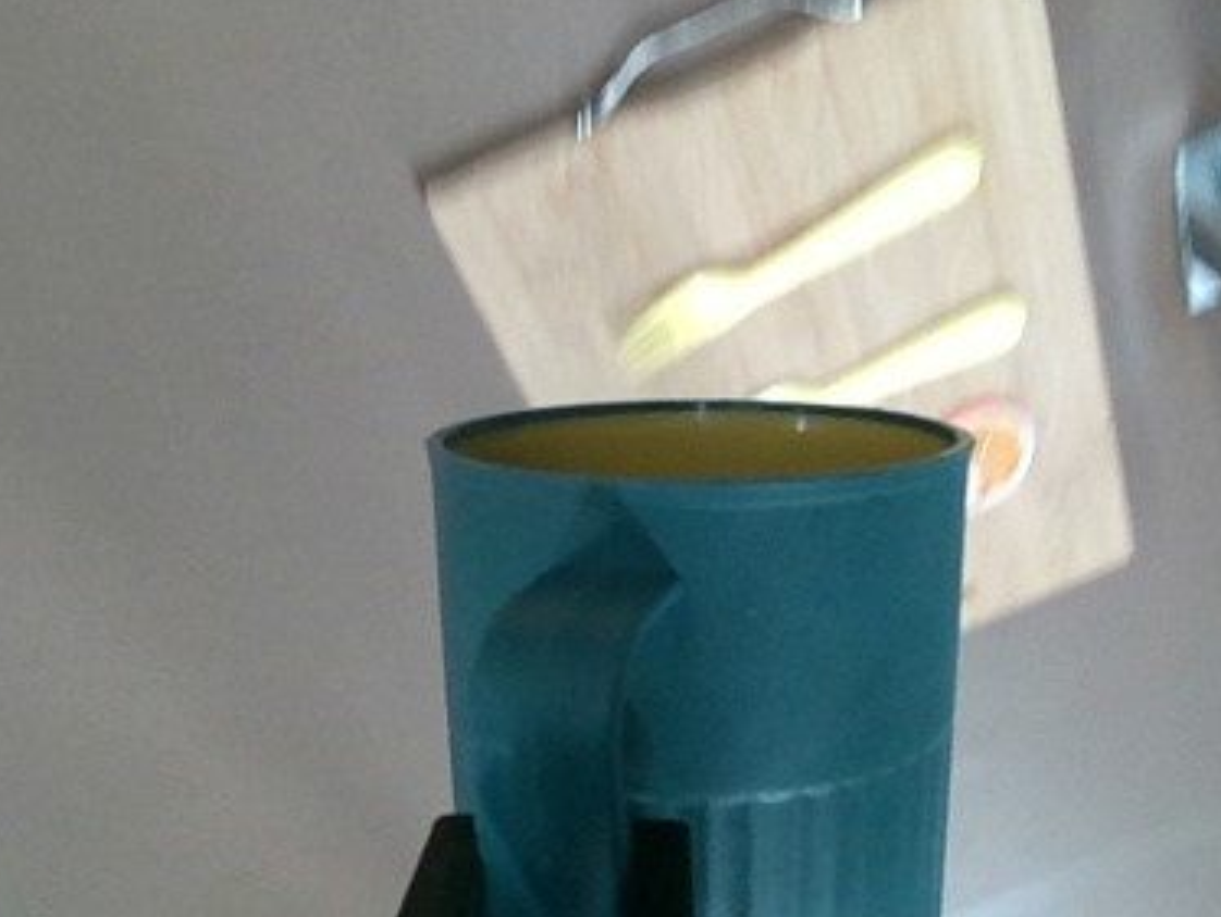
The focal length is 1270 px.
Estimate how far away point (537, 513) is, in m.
0.148
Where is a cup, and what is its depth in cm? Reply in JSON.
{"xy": [703, 595], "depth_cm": 14.4}
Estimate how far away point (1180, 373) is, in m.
0.607
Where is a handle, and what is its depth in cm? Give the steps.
Pixel: (941, 174)
Opposite edges: (751, 283), (982, 155)
Size in pixels = √((982 − 751)² + (283 − 155)²) = 264 px
Real size ≈ 10.3 cm
Depth = focal length × real size / size in pixels = 1270 × 10.3 / 264 = 49.5 cm
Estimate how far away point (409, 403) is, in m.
0.527
